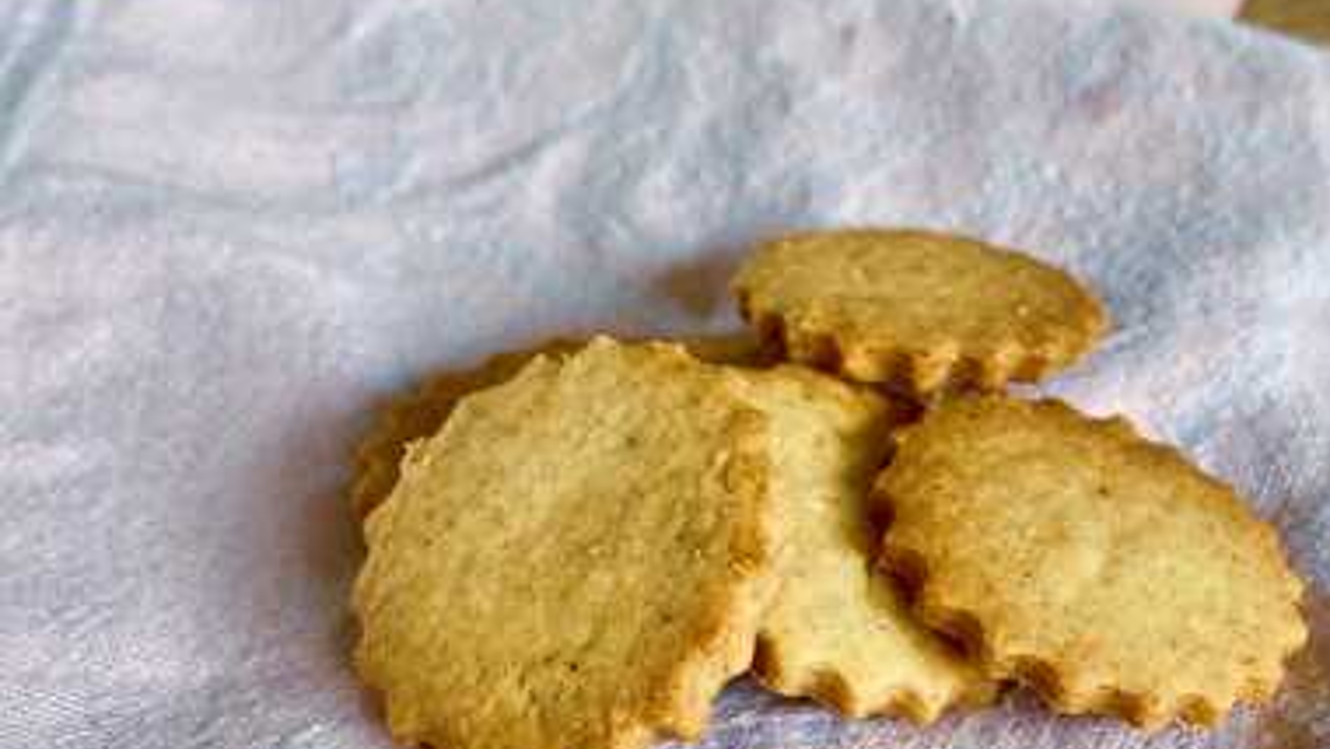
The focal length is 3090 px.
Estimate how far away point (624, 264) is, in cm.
46.5
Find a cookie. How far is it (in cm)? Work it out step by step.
Location: (572, 565)
Edges: (421, 743), (729, 372)
Span in pixels = sqrt((729 - 421)^2 + (743 - 372)^2) = 482 px
Physical span: about 6.1 cm
Depth = focal length * physical span / span in pixels = 3090 * 6.1 / 482 = 39.1 cm
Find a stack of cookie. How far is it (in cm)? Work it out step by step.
Location: (803, 526)
Edges: (369, 547), (1237, 498)
Span in pixels = sqrt((1237 - 369)^2 + (547 - 498)^2) = 869 px
Physical span: about 11.0 cm
Depth = focal length * physical span / span in pixels = 3090 * 11.0 / 869 = 39.1 cm
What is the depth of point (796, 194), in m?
0.47
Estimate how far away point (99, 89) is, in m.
0.49
